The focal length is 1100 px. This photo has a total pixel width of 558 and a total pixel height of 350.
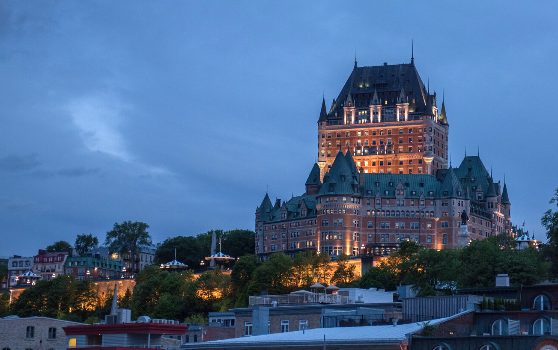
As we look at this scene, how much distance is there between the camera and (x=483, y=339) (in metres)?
65.0

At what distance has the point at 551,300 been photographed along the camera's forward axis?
3088 inches

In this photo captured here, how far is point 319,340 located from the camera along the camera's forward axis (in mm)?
71417

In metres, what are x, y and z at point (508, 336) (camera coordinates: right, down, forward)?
(13.52, 9.48, 64.27)

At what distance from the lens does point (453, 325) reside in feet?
237

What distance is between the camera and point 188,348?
79.1 metres

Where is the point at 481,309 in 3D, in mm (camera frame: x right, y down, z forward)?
(14389, 9589, 77876)

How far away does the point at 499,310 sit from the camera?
7548 cm

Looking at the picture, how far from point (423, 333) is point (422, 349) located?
2439mm

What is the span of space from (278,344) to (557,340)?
19.3m

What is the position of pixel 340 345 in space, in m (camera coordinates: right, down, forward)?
(3.95, 10.93, 70.25)

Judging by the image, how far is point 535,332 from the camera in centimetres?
7068

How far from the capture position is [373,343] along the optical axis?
68209mm

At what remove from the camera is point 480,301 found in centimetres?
7876
